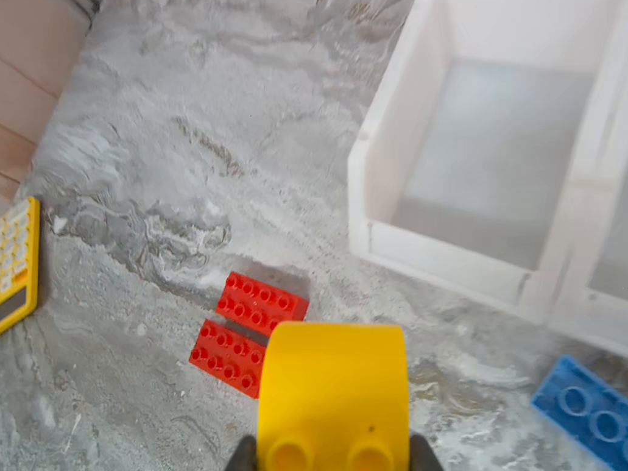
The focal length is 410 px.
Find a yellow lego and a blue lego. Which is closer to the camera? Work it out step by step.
Yellow lego: pixel (333, 390), depth ≈ 8.7 cm
Blue lego: pixel (613, 428), depth ≈ 20.0 cm
Compare the depths: 8.7 < 20.0
Closer to the camera: yellow lego
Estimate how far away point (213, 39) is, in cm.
44.9
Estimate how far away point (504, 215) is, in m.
0.27
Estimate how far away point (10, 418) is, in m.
0.38
